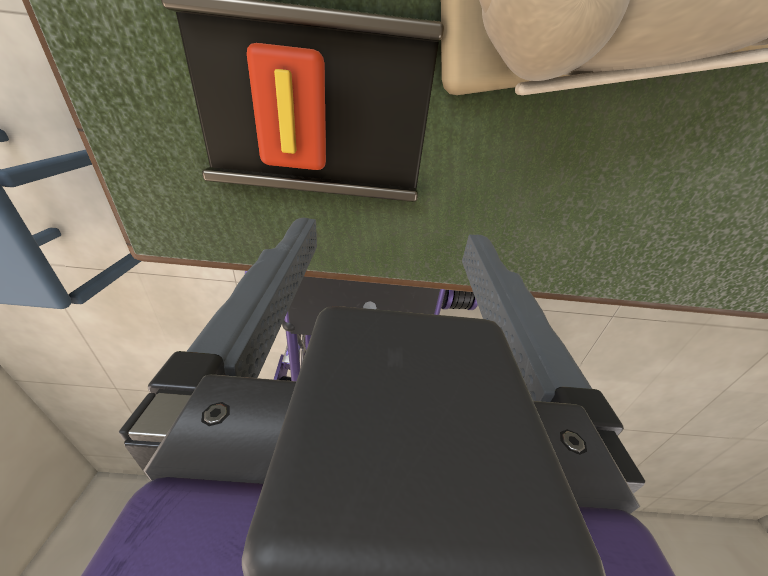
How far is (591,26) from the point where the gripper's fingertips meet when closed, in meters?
0.165

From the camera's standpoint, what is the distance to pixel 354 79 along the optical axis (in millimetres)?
272

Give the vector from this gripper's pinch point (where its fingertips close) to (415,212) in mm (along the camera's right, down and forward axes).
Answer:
(31, -59, 175)

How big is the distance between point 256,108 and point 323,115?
0.055m

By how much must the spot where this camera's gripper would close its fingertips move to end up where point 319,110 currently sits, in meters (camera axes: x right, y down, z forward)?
(-0.058, -0.122, 0.088)

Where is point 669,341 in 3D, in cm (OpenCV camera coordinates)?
(128.9, 24.2, 138.3)

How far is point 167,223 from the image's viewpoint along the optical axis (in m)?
0.358

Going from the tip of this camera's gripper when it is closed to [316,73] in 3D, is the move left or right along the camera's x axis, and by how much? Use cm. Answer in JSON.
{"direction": "left", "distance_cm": 5.7}

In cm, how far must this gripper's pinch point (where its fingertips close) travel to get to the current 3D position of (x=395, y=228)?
19.2

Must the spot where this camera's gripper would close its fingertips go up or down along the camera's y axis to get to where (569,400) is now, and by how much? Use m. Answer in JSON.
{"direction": "down", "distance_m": 0.054}

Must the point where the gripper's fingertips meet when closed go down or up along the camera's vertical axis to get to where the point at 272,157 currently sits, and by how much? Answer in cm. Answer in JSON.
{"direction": "up", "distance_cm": 9.2}

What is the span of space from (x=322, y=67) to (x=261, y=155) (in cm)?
8.9

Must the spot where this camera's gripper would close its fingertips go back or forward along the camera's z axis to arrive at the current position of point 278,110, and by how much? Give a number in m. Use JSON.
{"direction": "forward", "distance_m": 0.082}

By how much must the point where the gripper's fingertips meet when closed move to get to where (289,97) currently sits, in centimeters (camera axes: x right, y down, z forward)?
(-7.9, -12.6, 7.7)

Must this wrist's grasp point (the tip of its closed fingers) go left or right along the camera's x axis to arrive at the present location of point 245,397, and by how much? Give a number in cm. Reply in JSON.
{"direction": "left", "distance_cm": 3.1}

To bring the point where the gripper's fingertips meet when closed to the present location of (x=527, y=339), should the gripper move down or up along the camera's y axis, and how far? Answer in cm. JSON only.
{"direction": "down", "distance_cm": 4.2}

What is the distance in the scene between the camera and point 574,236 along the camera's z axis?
353 millimetres

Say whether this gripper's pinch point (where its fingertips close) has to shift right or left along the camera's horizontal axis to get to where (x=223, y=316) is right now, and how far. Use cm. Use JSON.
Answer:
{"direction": "left", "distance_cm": 5.2}

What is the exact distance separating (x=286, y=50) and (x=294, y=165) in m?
0.084

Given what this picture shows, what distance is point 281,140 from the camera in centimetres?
26.2
